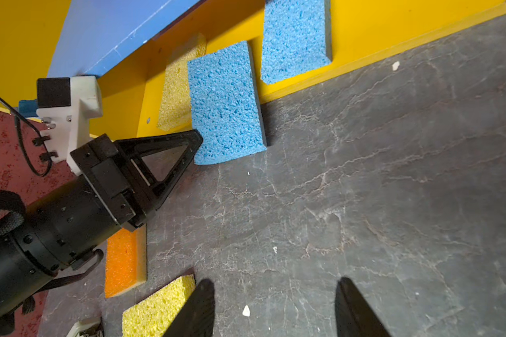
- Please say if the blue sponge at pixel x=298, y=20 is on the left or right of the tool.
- Going by the photo, right.
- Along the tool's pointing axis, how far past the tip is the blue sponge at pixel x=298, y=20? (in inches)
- Approximately 9.1 inches.
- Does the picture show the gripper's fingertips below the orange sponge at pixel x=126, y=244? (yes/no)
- Yes.
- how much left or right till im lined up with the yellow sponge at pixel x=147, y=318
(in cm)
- It comes to 13.8 centimeters left.
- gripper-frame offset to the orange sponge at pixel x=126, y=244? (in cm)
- Go 19.4 centimeters left, 18.9 centimeters down and 20.3 centimeters forward.
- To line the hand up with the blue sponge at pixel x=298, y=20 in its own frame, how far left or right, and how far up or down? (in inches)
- The alignment correction needed for the blue sponge at pixel x=298, y=20 in the gripper's frame is 1.0 inches right and 2.7 inches up.
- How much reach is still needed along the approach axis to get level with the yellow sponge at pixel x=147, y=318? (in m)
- That'd be 0.125 meters.
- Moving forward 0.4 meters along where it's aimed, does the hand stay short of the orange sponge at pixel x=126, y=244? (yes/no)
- no
